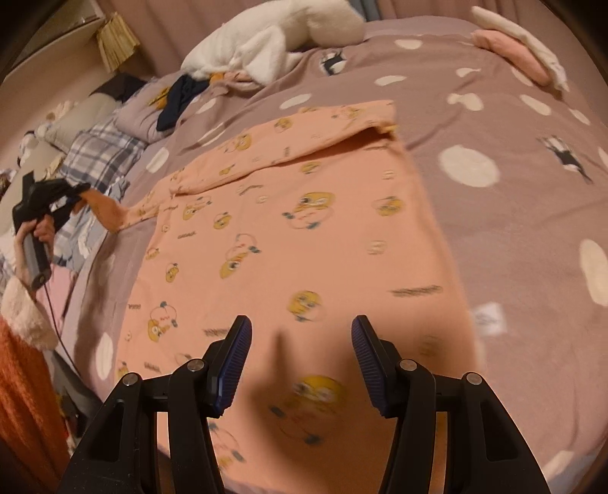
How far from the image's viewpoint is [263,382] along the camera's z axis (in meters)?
0.142

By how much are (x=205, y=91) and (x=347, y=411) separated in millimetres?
748

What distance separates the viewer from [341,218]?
192 mm

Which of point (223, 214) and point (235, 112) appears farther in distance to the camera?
point (235, 112)

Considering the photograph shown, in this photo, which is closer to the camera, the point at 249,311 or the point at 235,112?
the point at 249,311

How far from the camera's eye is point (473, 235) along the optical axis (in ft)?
0.479

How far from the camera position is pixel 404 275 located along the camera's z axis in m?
0.150

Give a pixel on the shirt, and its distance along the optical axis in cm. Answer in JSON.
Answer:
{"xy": [304, 236], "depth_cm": 19.4}

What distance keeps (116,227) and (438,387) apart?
54.0 cm

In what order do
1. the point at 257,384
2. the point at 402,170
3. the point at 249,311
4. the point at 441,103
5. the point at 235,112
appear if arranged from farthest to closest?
the point at 235,112, the point at 441,103, the point at 402,170, the point at 249,311, the point at 257,384

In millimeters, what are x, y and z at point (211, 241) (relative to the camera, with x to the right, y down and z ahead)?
(-99, -22, 237)

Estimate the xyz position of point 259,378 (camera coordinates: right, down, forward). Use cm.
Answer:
(-3.0, 7.9, 14.4)

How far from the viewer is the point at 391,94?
29.7 cm

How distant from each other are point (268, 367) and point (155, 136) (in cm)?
88.6

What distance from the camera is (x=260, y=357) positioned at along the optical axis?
0.152 meters

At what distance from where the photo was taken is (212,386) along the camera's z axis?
2.70 inches

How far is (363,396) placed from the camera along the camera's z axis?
120 mm

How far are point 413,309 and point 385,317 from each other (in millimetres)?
19

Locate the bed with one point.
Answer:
(494, 125)
